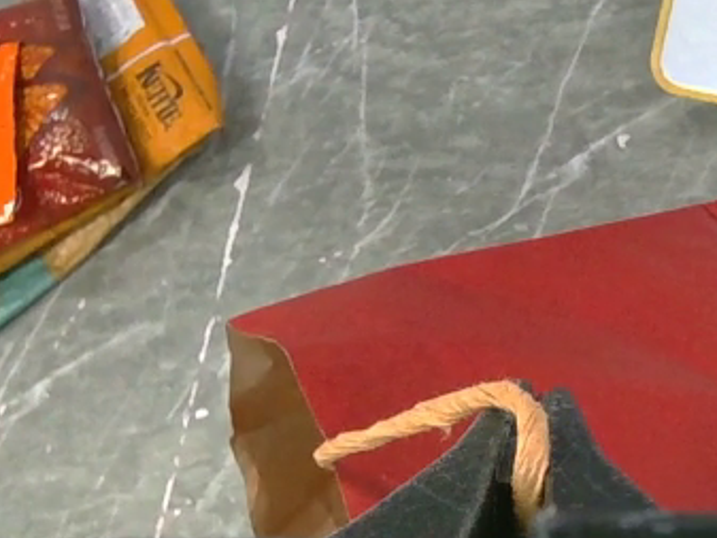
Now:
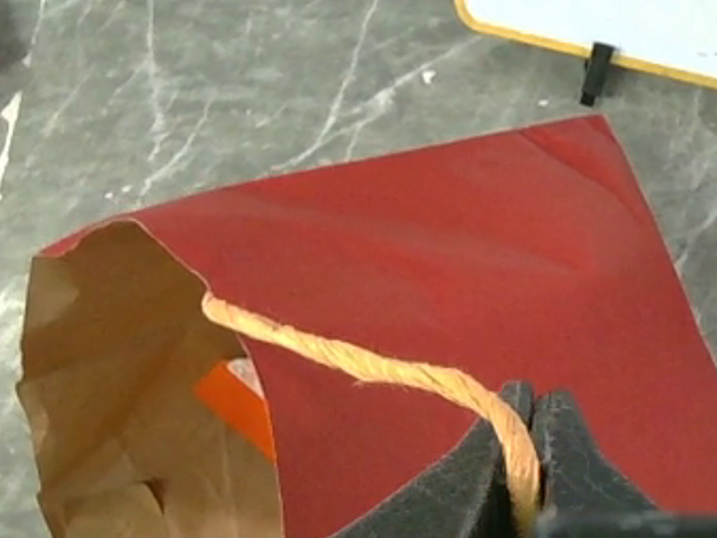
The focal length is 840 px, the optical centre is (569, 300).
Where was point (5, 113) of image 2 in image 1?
[237, 184]
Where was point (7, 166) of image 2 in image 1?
[237, 233]
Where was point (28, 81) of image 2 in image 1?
[258, 154]
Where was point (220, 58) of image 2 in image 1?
[424, 127]
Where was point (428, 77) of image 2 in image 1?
[623, 141]
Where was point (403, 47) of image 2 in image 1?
[598, 112]
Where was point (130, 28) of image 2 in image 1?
[346, 101]
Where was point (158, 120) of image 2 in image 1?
[367, 187]
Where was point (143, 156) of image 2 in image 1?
[353, 222]
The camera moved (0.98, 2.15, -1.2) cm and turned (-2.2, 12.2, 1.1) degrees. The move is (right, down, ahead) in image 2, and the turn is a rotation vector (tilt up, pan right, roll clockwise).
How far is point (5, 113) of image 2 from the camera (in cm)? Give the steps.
Same point in image 1: (237, 184)
Lens distortion: too large to triangulate
Depth by eye ≈ 52.2 cm
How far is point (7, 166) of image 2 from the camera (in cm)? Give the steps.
Same point in image 1: (237, 233)
Lens distortion: too large to triangulate
Depth by eye ≈ 51.1 cm
